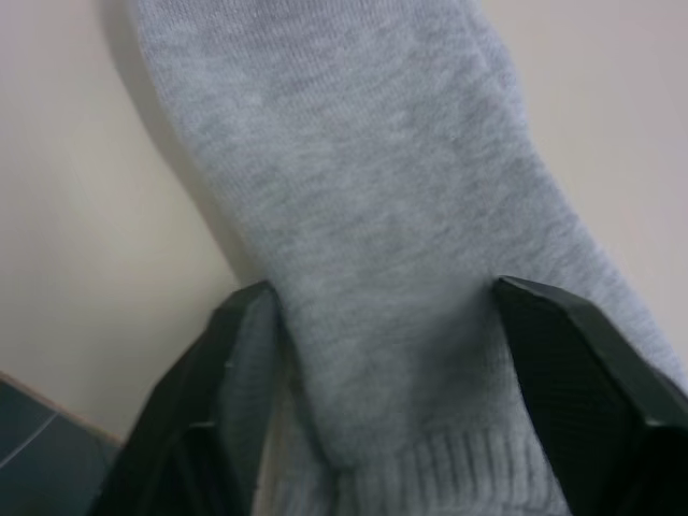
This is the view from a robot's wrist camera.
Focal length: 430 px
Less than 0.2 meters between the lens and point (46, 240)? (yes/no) yes
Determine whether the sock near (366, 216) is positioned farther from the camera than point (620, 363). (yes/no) yes
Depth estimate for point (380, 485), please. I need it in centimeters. 8.2 centimeters
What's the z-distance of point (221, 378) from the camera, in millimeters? 64 millimeters
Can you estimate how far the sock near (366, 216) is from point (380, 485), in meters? 0.056 meters
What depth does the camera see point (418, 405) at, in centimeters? 8.9 centimeters
